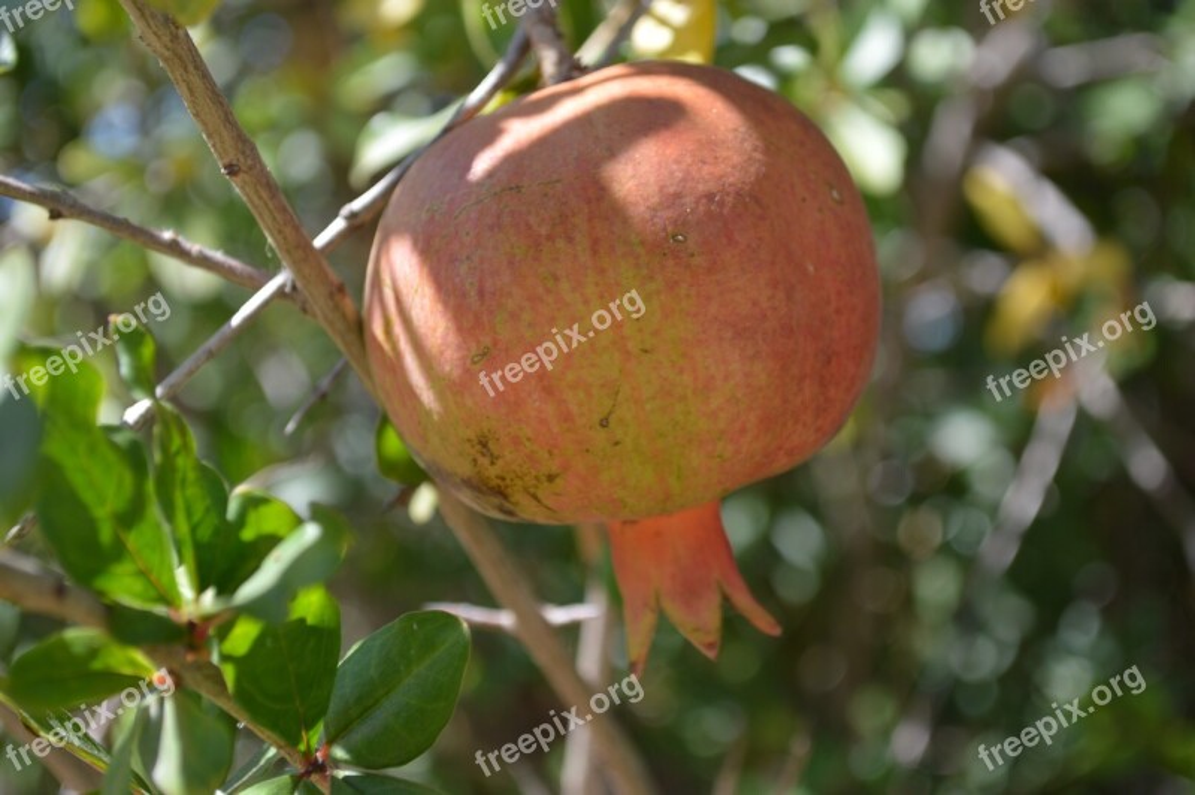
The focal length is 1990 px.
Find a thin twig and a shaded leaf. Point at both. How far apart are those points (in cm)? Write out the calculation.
Thin twig: pixel (330, 242), depth: about 36.1 cm
Shaded leaf: pixel (191, 501), depth: about 31.0 cm
Gap across the image: about 4.7 cm
Depth gap = 36.1 - 31.0 = 5.1 cm
Distance = sqrt(gap across the image^2 + depth gap^2) = sqrt(4.7^2 + 5.1^2) = 6.9 cm
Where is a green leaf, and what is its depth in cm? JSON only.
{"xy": [96, 493], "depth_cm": 28.5}
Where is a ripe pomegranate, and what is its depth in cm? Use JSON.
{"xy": [625, 319], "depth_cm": 32.4}
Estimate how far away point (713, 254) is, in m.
0.33
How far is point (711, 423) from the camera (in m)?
0.33
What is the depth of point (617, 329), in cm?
32.3
